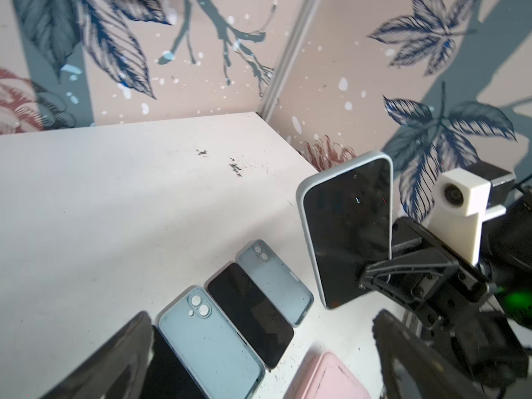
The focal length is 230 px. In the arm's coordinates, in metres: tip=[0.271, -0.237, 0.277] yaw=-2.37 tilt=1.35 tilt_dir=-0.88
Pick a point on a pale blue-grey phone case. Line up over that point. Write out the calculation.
Pale blue-grey phone case: at (221, 362)
Spot straight below the gripper: below the image
Error right in the image ≈ 0.047 m
Error up in the image ≈ 0.057 m
Image right, in the arm's axes = (cos(yaw), sin(yaw)) = (cos(-2.37), sin(-2.37)) = (-0.717, -0.697)
Image up, in the arm's axes = (-sin(yaw), cos(yaw)) = (0.697, -0.717)
Move = error right × image right + error up × image up = 0.047 × (-0.717, -0.697) + 0.057 × (0.697, -0.717) = (0.006, -0.074) m
New position = tip + move = (0.271, -0.237) + (0.006, -0.074) = (0.277, -0.311) m
Length of the move = √(0.006² + (-0.074)²) = 0.074 m
Lined up already (within 0.02 m)? 0.074 ≥ 0.02, so no
